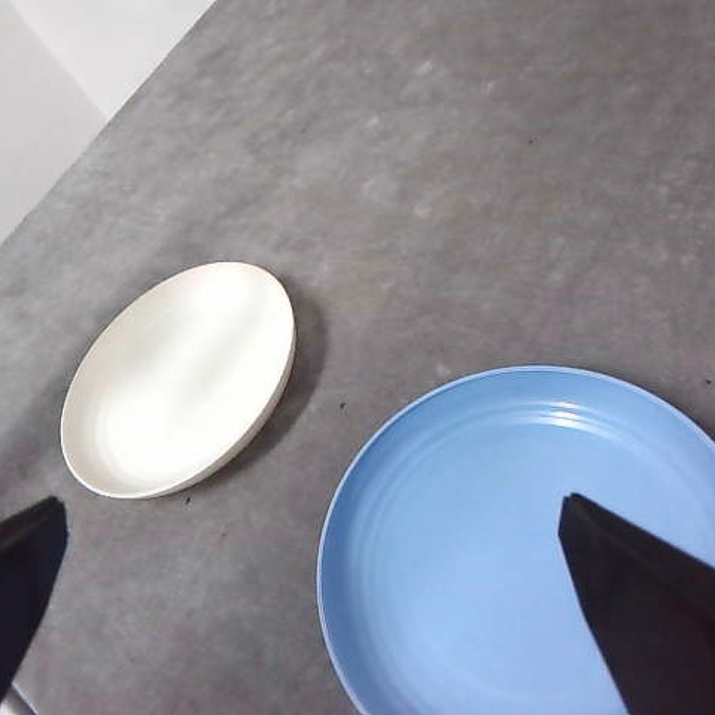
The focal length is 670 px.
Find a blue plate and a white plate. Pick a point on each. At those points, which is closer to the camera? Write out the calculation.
Blue plate: at (539, 544), depth ~ 32.6 cm
White plate: at (183, 377), depth ~ 51.2 cm
Compare the depths: 32.6 < 51.2
Closer: blue plate
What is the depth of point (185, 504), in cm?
44.5
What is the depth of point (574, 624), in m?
0.301
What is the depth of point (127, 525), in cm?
45.9
